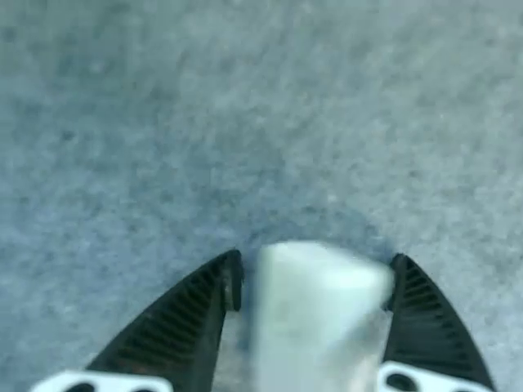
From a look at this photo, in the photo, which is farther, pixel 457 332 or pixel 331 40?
pixel 331 40

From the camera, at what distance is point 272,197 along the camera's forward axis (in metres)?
0.120

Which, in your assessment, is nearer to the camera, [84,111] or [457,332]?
[457,332]

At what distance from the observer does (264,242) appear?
0.395ft

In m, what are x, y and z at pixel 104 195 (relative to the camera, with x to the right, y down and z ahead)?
(-0.054, 0.000, 0.119)

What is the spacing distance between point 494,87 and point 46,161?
0.147 metres

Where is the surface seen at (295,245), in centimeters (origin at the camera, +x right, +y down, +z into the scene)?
(0.8, 1.6, 11.8)

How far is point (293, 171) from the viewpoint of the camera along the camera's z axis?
0.120 metres

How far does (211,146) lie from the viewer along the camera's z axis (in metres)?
0.120

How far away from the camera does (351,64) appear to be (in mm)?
120

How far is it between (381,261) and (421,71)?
0.206 feet

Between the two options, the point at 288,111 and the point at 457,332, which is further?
the point at 288,111

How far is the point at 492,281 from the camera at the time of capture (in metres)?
0.122

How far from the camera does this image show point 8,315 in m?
0.120

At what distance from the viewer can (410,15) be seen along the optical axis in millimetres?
119

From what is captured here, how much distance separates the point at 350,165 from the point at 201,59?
2.33 inches

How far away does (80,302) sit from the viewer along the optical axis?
0.394 feet

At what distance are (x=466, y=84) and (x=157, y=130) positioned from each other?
0.331ft

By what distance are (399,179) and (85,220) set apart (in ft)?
0.337

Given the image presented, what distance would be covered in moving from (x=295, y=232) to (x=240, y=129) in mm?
38

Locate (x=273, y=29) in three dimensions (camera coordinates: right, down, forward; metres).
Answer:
(0.001, -0.054, 0.119)
